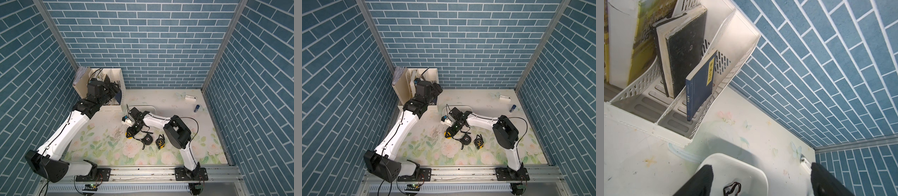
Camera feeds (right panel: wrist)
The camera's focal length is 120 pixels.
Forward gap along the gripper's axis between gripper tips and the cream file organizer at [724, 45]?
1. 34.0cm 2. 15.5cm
1.

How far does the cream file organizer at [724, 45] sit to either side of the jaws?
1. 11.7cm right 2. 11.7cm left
2.

